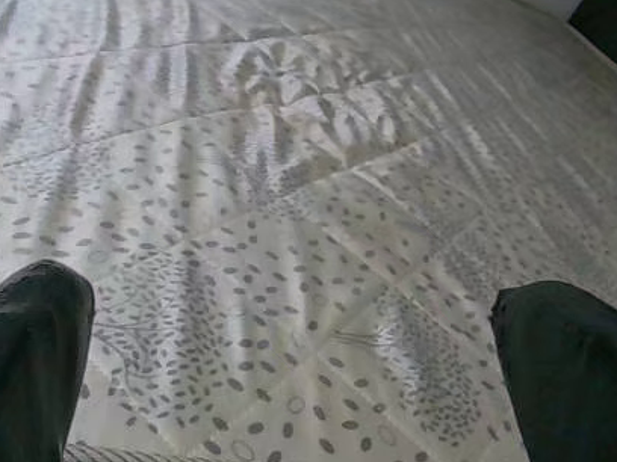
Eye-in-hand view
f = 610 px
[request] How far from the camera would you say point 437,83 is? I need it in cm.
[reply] 76.2 cm, roughly.
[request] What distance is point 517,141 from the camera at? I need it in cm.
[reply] Estimated at 72.9 cm.
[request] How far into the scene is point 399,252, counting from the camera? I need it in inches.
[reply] 16.5 in or so.
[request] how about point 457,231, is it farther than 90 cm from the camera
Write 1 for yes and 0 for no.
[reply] 0
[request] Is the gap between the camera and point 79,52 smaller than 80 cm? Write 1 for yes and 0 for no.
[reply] 1
